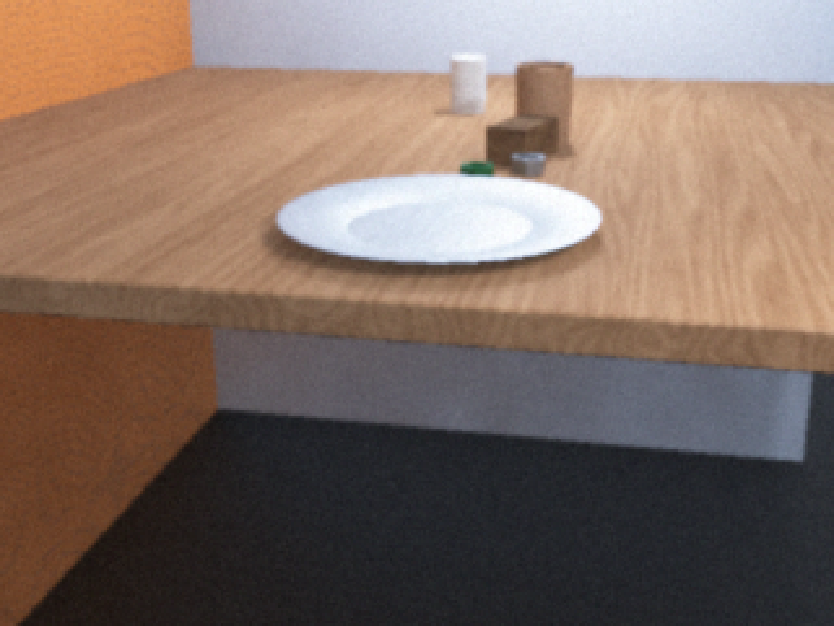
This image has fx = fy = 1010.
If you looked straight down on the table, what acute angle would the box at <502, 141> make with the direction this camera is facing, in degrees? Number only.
31
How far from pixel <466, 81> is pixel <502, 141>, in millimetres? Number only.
310
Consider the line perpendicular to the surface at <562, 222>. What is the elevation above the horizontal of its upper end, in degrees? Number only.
81
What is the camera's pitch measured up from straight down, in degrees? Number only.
69
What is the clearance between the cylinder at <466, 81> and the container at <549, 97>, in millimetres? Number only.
174
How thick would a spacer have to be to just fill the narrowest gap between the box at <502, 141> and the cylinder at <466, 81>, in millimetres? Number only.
226
